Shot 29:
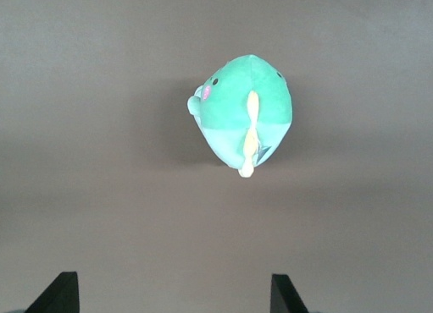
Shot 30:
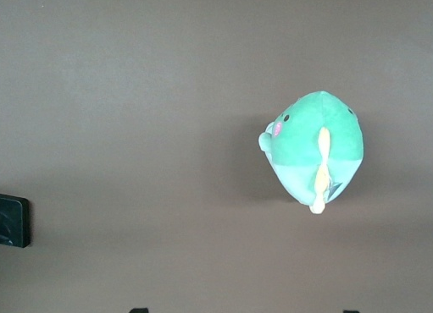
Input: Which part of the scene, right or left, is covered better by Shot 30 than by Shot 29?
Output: left
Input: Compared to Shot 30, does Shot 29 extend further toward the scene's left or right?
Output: right
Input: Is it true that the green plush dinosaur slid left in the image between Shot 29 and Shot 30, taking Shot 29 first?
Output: no
